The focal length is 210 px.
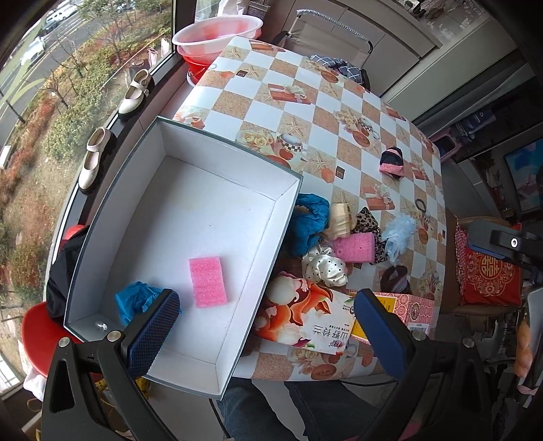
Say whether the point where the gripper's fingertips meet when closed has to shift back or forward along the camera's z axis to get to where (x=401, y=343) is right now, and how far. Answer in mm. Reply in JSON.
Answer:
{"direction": "back", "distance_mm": 73}

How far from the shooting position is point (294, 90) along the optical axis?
1.288ft

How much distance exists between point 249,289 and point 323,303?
0.332 ft

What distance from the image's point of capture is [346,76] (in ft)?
2.218

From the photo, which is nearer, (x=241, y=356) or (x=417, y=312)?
(x=417, y=312)

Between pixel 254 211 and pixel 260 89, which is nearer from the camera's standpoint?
pixel 254 211

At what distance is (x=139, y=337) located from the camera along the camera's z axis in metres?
0.064

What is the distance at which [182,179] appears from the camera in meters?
0.297

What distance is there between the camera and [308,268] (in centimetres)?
30.3

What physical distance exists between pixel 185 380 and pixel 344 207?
0.322 meters

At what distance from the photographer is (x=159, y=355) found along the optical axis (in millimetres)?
214

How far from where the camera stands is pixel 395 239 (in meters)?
0.313

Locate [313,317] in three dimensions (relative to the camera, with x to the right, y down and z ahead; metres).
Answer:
(0.061, 0.112, 0.250)

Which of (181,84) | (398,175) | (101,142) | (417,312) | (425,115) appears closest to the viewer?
(417,312)

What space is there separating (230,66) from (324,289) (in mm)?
490

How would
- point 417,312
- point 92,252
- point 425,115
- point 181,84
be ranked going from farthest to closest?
point 425,115 > point 181,84 > point 417,312 > point 92,252

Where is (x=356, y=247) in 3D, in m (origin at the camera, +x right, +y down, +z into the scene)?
(0.142, 0.026, 0.309)

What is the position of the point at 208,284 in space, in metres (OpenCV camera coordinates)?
(-0.077, 0.070, 0.264)

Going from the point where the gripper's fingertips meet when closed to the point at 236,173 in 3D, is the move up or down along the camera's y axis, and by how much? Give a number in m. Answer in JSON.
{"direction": "up", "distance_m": 0.119}

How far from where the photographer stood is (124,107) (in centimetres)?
57.7

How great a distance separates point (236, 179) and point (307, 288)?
0.622ft

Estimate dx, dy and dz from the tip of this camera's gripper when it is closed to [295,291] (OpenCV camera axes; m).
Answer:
(0.036, 0.041, 0.121)

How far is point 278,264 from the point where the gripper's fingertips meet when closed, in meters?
0.190

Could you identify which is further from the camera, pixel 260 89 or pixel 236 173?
pixel 260 89

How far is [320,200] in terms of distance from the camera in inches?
11.61

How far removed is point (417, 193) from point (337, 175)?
0.926ft

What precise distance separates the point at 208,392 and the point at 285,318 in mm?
131
